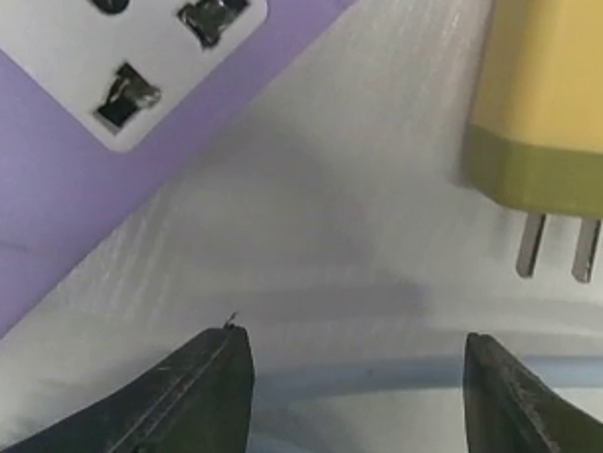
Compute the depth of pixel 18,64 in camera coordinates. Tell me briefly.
Close to 12.0 cm.
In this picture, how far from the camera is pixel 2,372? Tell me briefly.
About 16.5 cm.
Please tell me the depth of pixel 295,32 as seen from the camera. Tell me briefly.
Depth: 12.4 cm.
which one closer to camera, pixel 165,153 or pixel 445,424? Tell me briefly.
pixel 165,153
